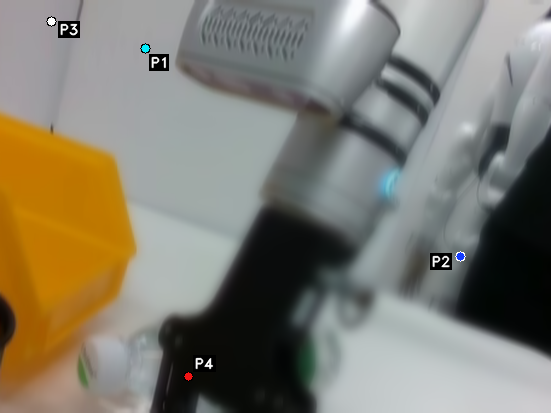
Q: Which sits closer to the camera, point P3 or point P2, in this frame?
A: point P3
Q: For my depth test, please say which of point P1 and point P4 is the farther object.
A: point P1
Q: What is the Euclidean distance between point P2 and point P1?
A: 1.307 m
